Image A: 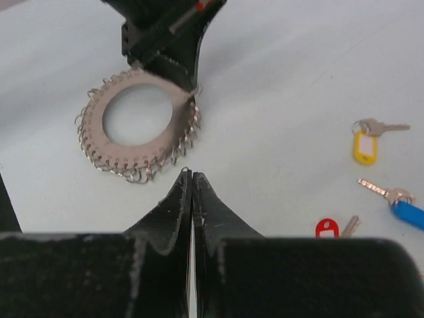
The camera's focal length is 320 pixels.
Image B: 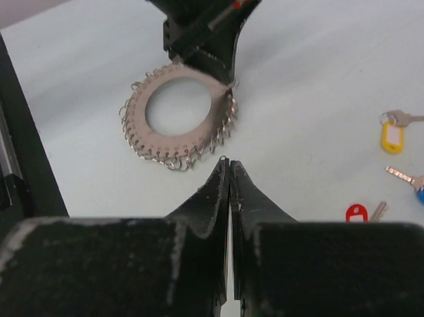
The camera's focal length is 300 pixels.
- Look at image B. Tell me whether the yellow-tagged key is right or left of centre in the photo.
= right
